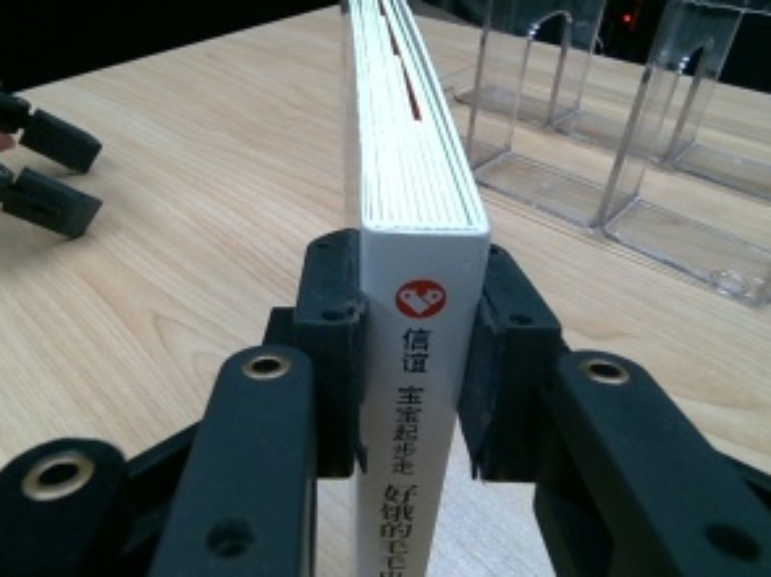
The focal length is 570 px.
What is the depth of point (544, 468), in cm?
7.6
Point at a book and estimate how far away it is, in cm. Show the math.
Pixel: (415, 208)
Endpoints: (359, 270), (483, 267)
Apparent size = √((483 - 359)² + (270 - 267)²) = 124 px
Physical size ≈ 1.7 cm
Depth = focal length · physical size / apparent size = 570 · 1.7 / 124 = 7.8 cm
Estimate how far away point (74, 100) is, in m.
0.446
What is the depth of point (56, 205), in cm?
27.2
